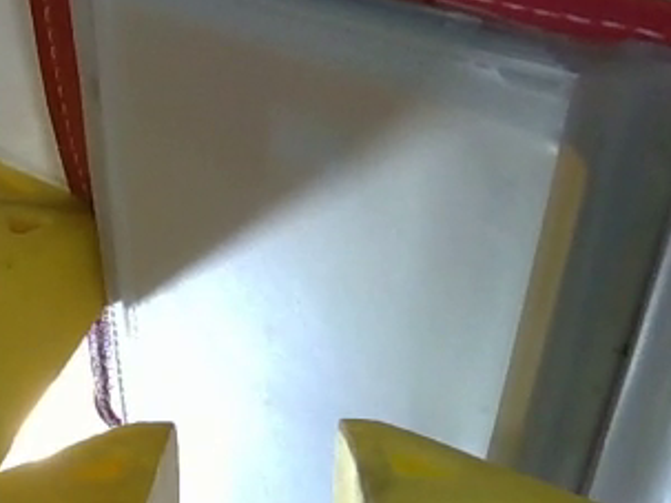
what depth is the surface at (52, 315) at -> Close to 4.8 inches.
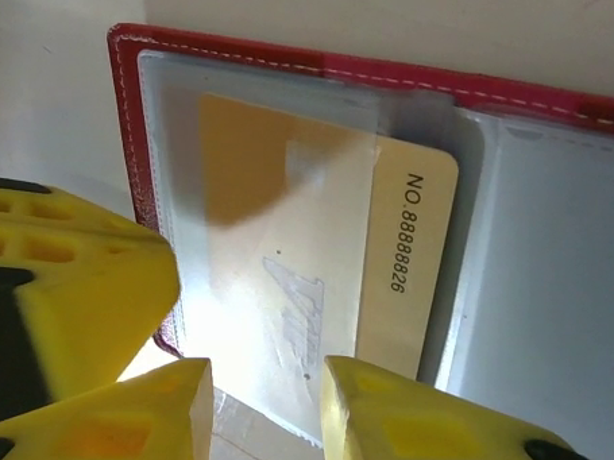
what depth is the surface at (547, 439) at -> Close to 2.7 inches.
